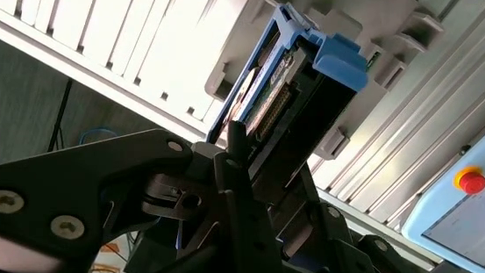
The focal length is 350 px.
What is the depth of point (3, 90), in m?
1.322
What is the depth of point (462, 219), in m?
0.512
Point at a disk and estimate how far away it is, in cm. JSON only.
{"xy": [288, 94], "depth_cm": 12.8}
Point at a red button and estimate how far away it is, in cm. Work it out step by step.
Location: (472, 182)
Endpoints: (463, 169), (476, 193)
Size in the image = sqrt((476 - 463)^2 + (193 - 169)^2) = 27 px
Actual size ≈ 3.5 cm
Distance = focal length * actual size / size in the image = 350 * 3.5 / 27 = 45.4 cm
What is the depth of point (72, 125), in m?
1.383
